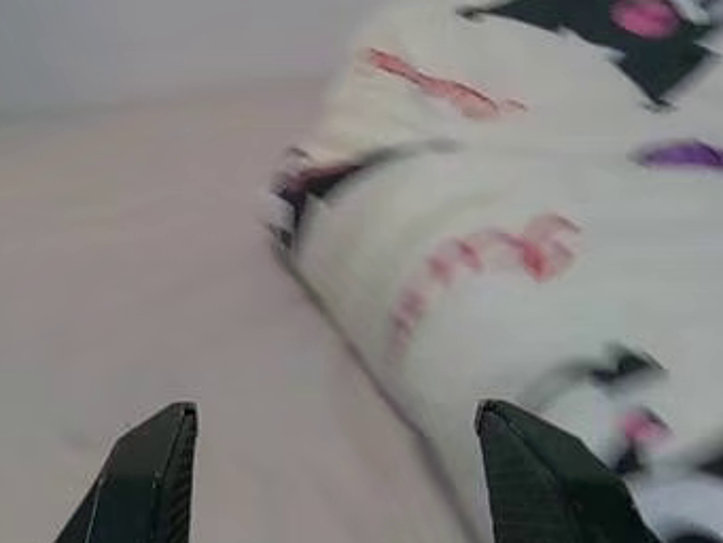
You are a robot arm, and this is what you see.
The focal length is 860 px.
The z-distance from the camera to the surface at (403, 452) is 0.422 m.
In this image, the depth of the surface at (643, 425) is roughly 0.262 m.
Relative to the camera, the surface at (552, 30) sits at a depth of 0.722 m.
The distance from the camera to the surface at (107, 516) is 0.079 m.
